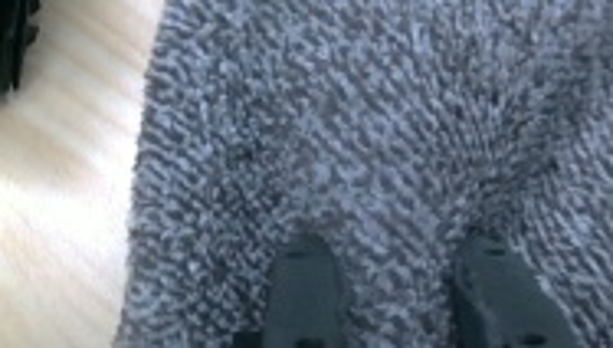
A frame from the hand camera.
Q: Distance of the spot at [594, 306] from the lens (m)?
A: 0.095
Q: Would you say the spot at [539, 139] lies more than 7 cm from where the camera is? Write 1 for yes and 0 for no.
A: 1
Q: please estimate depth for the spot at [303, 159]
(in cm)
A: 9.9
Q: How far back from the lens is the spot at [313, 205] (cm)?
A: 9.7
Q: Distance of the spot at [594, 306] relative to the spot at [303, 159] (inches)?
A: 1.8
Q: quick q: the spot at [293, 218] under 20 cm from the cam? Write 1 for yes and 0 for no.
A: 1
